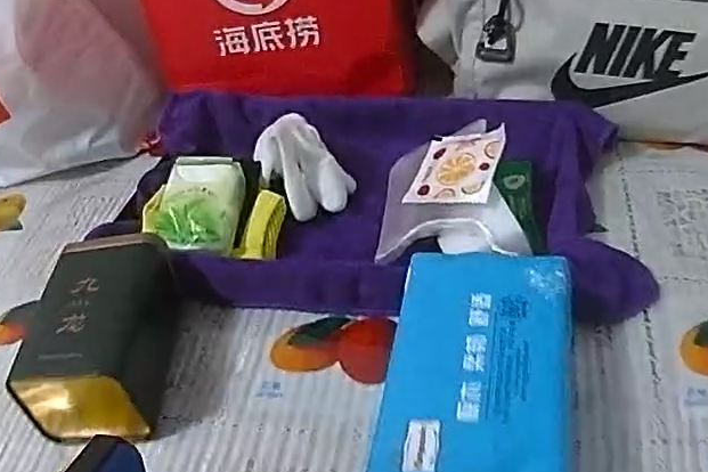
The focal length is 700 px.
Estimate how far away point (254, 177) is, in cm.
50.1
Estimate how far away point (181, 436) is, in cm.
38.0
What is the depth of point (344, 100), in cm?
58.7
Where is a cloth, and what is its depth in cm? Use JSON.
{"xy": [327, 267], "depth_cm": 42.6}
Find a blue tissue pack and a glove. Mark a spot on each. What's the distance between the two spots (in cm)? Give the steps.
Blue tissue pack: pixel (468, 468), depth ≈ 28.7 cm
Glove: pixel (290, 154), depth ≈ 49.1 cm
Difference in the image plane ≈ 19.8 cm
Depth difference = 49.1 - 28.7 = 20.4 cm
Total distance = sqrt(difference in the image plane^2 + depth difference^2) = sqrt(19.8^2 + 20.4^2) = 28.4 cm
